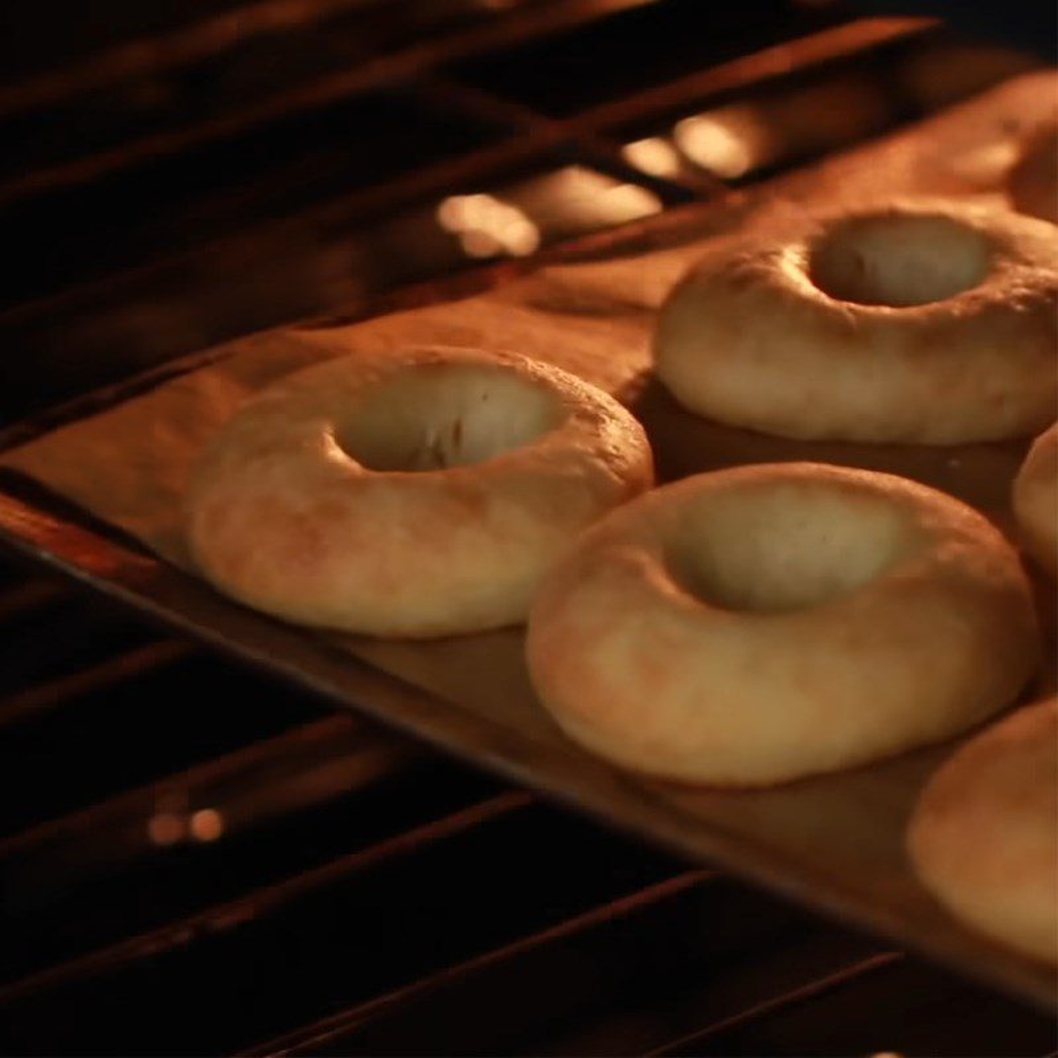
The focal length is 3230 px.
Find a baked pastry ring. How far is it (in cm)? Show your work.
Location: (782, 626)
Endpoints: (528, 650), (1028, 602)
Apparent size = sqrt((1028 - 528)**2 + (650 - 602)**2) = 502 px
Actual size ~ 9.3 cm
Depth = focal length * actual size / apparent size = 3230 * 9.3 / 502 = 59.8 cm
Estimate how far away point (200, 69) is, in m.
0.830
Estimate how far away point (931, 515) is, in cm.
62.1
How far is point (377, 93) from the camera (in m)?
0.847
